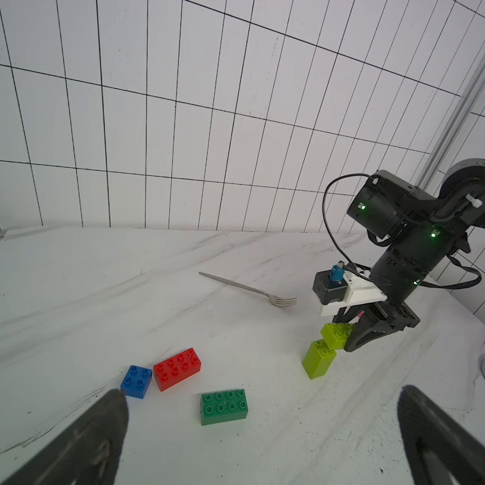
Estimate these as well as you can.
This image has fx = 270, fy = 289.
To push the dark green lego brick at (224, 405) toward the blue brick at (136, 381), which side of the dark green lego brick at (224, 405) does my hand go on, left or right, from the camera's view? right
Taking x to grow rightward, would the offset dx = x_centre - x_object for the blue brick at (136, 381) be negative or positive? positive
